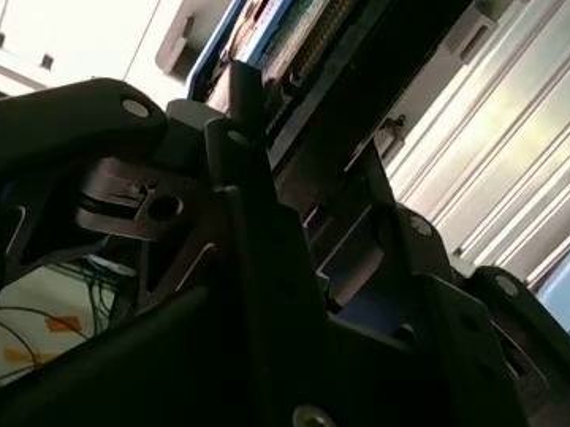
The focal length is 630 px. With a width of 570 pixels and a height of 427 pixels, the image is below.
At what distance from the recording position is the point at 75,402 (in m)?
0.064

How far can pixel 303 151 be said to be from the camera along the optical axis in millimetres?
145

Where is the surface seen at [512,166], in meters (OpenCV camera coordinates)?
(0.190, -0.040, 0.536)

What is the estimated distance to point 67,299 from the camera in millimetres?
1528

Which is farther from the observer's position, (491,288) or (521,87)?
(521,87)

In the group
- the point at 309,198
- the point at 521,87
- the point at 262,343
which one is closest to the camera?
the point at 262,343

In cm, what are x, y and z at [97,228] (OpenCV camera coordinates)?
(-3.2, 0.3, 10.6)

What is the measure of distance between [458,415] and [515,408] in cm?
1.1

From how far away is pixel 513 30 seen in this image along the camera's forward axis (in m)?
0.467

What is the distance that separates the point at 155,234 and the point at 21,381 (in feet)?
0.161

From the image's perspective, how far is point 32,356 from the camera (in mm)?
1644

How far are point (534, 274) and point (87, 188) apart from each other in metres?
0.570

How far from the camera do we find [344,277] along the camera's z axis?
12.9 centimetres

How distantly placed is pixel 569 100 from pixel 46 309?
1.365 m

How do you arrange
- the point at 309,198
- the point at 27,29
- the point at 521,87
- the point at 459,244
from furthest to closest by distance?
the point at 459,244, the point at 521,87, the point at 27,29, the point at 309,198

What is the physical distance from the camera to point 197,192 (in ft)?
0.368

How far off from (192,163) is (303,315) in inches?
1.67

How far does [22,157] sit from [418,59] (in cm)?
8.7

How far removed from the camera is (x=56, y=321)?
5.142ft

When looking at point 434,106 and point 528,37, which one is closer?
point 528,37

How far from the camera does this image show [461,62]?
473 millimetres

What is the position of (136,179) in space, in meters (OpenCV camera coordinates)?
(-0.025, -0.006, 0.106)

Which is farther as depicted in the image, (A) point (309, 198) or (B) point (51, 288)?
(B) point (51, 288)
